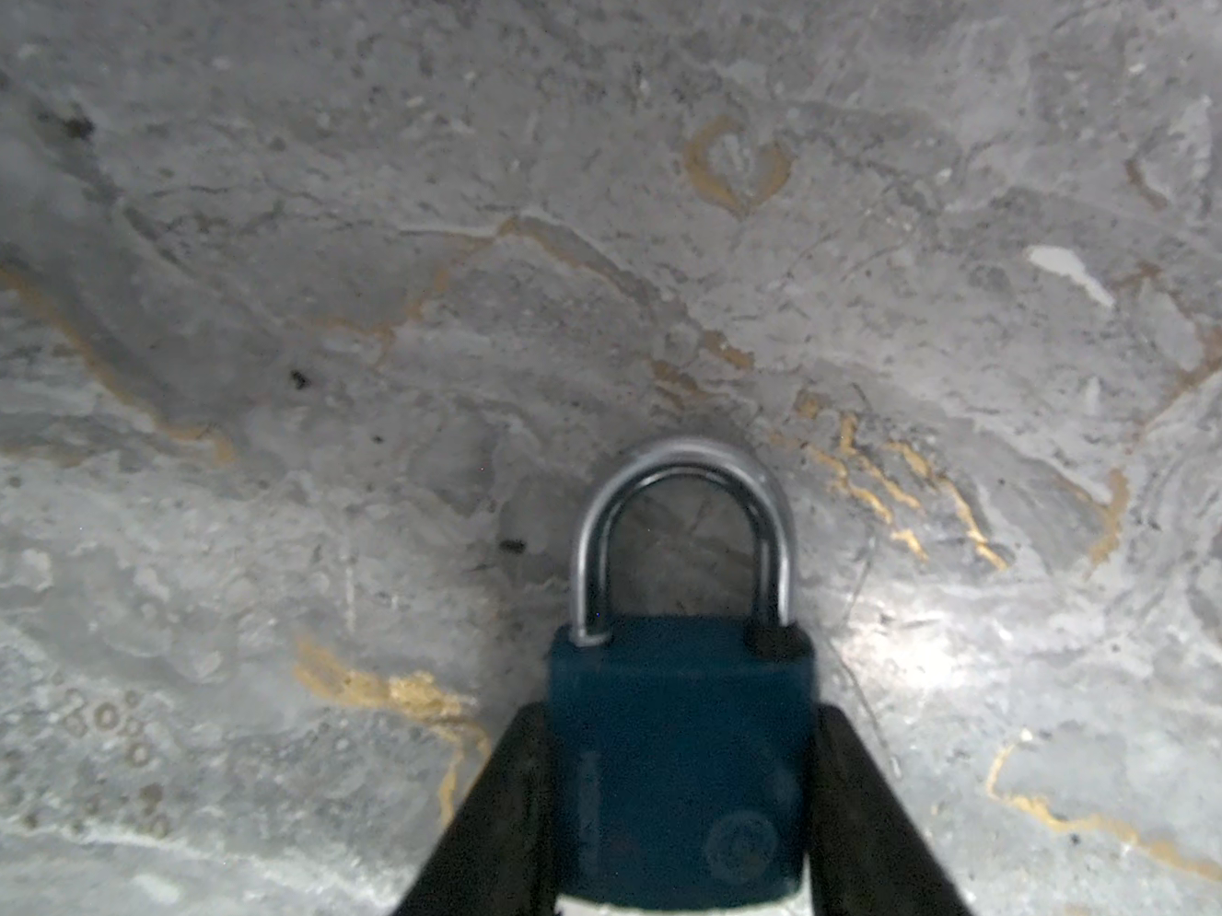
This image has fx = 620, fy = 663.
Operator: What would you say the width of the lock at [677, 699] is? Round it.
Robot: 4 centimeters
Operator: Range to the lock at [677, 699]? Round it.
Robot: 8 centimeters
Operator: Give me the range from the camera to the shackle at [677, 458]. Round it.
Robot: 9 centimeters
